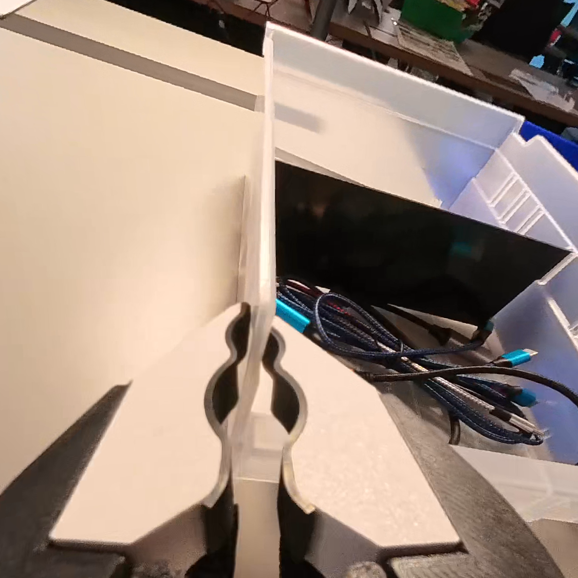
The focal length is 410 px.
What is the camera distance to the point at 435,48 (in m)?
1.823

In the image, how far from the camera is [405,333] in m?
0.282

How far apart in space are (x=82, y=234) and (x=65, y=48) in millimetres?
284

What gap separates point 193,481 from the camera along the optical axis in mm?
69

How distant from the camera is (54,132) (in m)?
0.321

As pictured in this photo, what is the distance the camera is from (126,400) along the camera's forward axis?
87mm

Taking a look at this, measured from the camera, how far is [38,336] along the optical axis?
0.627ft

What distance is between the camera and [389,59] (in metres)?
1.764

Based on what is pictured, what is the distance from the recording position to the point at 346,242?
0.267m

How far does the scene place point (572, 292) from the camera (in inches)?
10.43

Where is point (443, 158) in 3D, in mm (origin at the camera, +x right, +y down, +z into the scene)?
(128, -104, 383)

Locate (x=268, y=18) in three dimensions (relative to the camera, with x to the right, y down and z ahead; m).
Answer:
(-0.082, -0.873, 1.531)

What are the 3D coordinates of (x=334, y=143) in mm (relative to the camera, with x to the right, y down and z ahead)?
(35, -116, 371)
